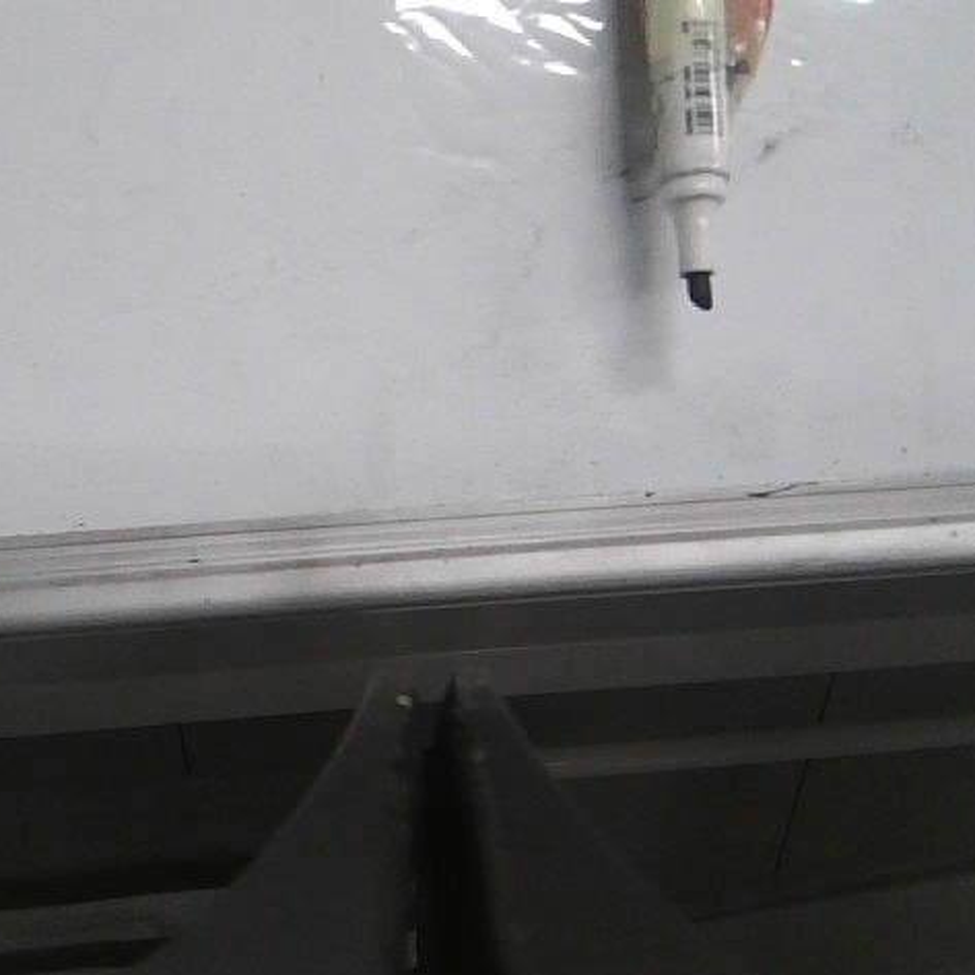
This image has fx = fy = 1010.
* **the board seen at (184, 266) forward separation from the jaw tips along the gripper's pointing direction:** 11.8cm
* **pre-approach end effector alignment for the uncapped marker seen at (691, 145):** right by 5.7cm, up by 5.7cm
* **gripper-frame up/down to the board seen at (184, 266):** up by 3.3cm
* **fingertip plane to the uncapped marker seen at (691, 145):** 12.4cm
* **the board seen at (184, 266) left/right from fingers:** left by 5.0cm
